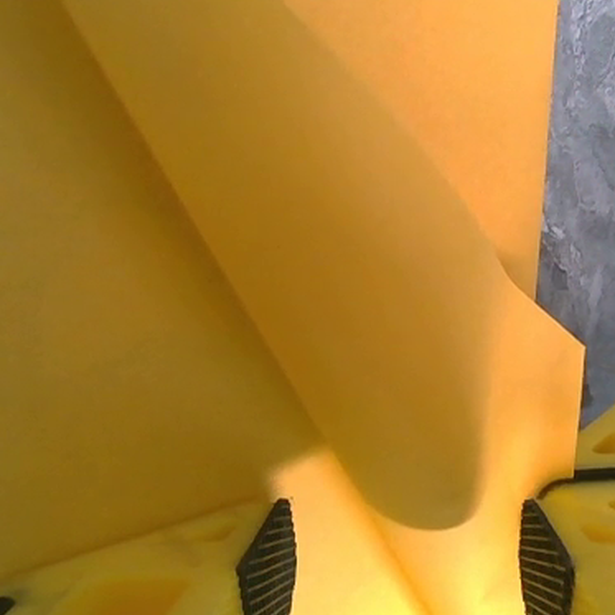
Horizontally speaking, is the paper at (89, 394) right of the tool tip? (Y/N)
N
